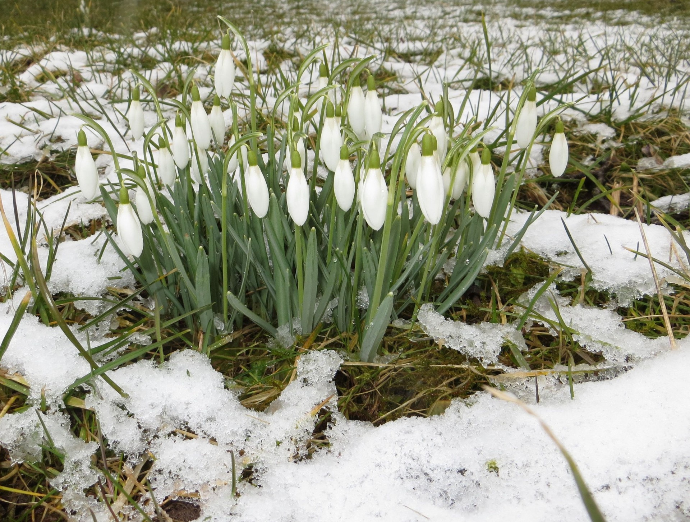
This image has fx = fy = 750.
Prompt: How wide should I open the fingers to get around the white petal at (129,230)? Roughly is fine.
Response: 8 millimetres

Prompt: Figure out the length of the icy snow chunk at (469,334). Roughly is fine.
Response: 45 millimetres

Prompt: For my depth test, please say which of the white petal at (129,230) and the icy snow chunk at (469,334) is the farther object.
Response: the icy snow chunk

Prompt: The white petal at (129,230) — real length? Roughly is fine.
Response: 19 millimetres

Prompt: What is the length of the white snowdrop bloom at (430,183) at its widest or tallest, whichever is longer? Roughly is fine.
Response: 29 millimetres

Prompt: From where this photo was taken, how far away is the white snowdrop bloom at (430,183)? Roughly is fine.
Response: 241 millimetres

